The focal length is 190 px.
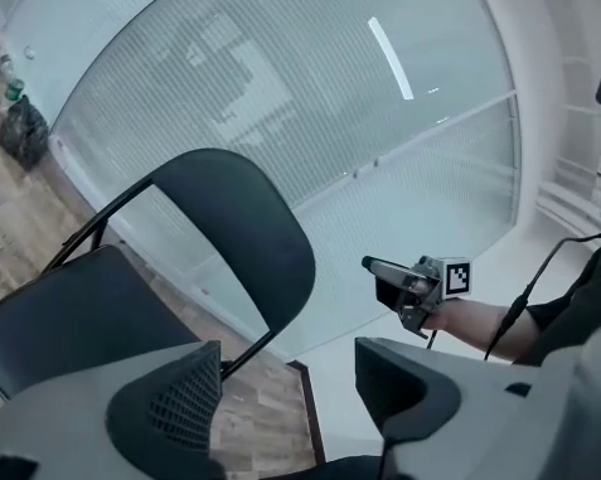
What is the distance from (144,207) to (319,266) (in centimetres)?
93.4

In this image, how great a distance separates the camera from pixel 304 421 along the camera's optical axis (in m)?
1.201

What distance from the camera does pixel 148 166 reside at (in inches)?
26.08

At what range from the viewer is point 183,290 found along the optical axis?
3.145ft

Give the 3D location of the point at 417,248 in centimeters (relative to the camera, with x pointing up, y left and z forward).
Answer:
(-4.7, -71.7, 107.2)

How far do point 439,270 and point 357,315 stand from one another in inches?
43.07

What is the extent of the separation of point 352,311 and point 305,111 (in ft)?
3.926

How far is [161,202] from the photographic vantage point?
741mm

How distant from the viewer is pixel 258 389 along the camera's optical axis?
1107 millimetres

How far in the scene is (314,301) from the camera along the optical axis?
1141mm

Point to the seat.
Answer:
(74, 325)

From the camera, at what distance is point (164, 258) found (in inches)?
34.22

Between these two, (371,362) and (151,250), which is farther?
(151,250)

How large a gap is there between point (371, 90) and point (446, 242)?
3.313 ft

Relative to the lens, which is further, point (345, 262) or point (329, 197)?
point (345, 262)

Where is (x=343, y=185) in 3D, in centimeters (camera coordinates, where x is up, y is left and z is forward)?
(24.5, -19.3, 83.8)

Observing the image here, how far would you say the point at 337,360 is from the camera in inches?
55.63

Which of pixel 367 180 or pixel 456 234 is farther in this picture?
pixel 456 234
